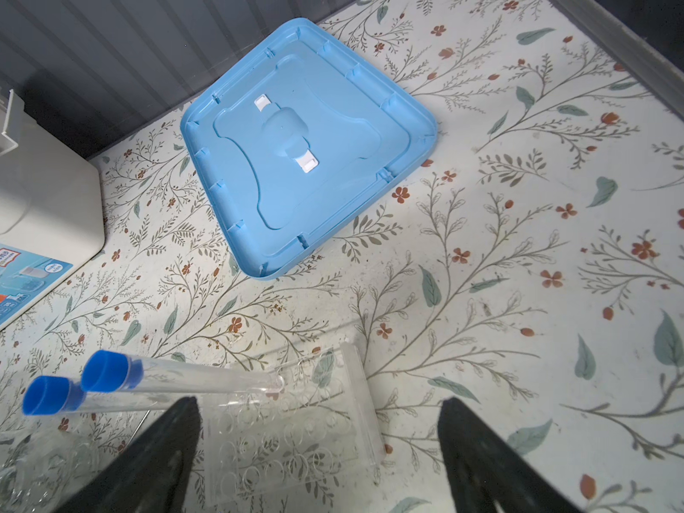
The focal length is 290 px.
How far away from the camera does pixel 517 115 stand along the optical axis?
0.918 feet

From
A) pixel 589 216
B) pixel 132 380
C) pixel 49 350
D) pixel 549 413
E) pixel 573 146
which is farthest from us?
pixel 49 350

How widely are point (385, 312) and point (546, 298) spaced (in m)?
0.116

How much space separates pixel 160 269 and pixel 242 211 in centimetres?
13.1

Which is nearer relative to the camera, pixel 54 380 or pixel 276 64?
pixel 54 380

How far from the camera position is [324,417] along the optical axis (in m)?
0.237

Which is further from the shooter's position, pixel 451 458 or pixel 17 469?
pixel 17 469

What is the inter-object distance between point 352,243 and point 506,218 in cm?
13.2

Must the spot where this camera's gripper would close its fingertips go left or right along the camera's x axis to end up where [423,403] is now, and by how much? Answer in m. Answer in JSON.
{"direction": "right", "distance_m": 0.068}

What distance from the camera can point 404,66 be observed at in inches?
13.55

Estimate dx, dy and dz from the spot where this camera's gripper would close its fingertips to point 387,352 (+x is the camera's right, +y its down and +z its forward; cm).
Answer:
(4.4, 2.5, 14.6)

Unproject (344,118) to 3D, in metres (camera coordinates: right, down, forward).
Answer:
(0.002, -0.152, 0.336)

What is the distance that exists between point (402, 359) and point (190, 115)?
0.444 metres

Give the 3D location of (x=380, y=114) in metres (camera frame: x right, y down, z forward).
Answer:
(0.041, -0.149, 0.322)

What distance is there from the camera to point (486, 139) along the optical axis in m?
0.281

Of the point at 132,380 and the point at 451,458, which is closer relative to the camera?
the point at 451,458

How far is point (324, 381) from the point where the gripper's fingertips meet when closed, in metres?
0.160

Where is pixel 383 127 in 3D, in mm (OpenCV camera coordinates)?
(44, -132, 315)

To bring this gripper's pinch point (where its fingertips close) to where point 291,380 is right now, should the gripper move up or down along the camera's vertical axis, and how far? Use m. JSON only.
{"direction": "down", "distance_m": 0.054}

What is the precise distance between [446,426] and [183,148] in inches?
18.90

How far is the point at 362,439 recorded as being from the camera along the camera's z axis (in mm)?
209

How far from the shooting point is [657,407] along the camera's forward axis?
18.8 centimetres

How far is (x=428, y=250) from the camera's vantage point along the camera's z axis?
26.0 centimetres

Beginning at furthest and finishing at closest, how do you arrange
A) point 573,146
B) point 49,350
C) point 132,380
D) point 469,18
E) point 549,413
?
1. point 49,350
2. point 469,18
3. point 573,146
4. point 549,413
5. point 132,380

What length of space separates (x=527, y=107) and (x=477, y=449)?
0.983 ft

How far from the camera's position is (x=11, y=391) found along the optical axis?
0.356 m

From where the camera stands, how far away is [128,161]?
460mm
